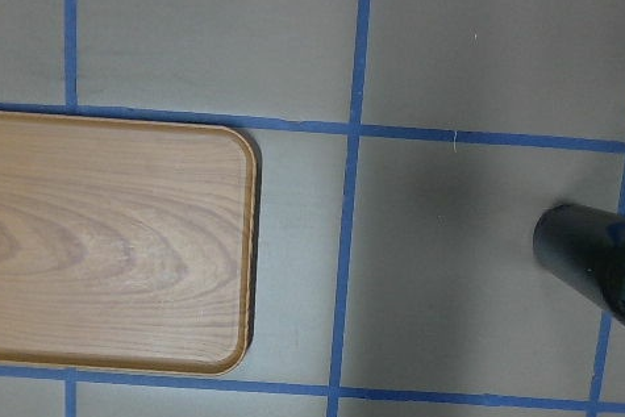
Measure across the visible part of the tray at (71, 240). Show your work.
Physical span ≈ 22.2 cm
Opposite edges: (66, 364), (82, 117)
Apparent span = √((82 - 66)² + (364 - 117)²) = 248 px
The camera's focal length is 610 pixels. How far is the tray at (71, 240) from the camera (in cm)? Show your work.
Depth = focal length × physical span / apparent span = 610 × 22.2 / 248 = 54.6 cm
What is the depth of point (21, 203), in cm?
52.9
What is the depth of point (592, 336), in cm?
55.4
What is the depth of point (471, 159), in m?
0.528
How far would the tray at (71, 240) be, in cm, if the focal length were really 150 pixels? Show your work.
Depth = focal length × physical span / apparent span = 150 × 22.2 / 248 = 13.4 cm
